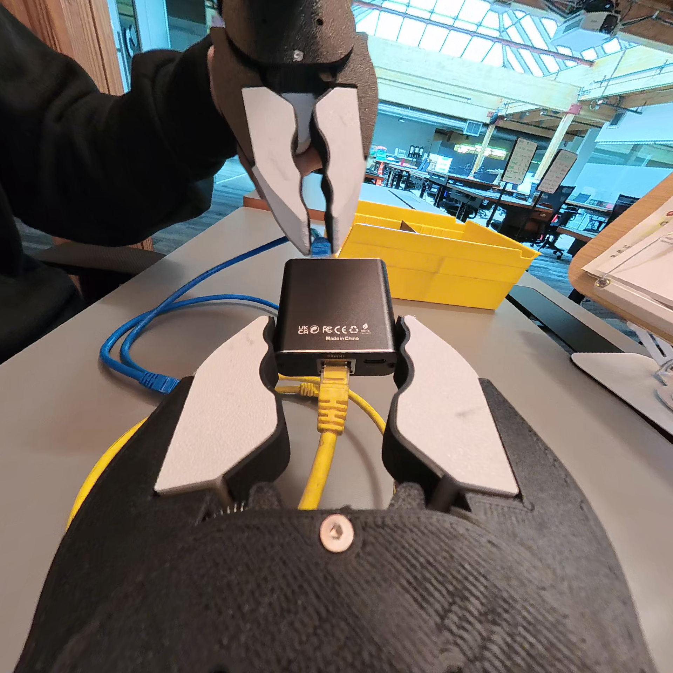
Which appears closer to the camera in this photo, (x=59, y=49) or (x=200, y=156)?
(x=200, y=156)

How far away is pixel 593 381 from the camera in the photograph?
0.341 m

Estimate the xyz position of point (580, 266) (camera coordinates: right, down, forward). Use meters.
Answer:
(0.306, -0.087, 0.353)

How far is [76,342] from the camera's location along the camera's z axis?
240 millimetres

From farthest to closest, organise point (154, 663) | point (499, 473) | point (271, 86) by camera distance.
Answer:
point (271, 86), point (499, 473), point (154, 663)

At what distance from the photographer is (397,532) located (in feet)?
0.164

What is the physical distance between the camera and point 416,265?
0.398 m

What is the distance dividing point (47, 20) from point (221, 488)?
93.3cm

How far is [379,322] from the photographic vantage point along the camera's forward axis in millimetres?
122

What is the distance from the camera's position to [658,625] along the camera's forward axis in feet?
0.490

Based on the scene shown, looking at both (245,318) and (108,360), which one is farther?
(245,318)

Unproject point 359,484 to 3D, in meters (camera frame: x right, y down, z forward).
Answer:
(0.015, 0.096, 0.184)

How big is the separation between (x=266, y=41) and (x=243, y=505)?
21.7cm

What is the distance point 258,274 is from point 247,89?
0.278 meters

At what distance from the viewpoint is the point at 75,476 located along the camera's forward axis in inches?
6.19

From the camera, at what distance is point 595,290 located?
12.39 inches

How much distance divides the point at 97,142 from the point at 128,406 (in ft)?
0.813

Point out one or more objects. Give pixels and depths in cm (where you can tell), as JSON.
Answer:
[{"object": "yellow cord", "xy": [333, 396]}, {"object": "yellow bin", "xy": [437, 262], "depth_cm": 39.7}, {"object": "black switch", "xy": [335, 302], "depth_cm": 12.8}]
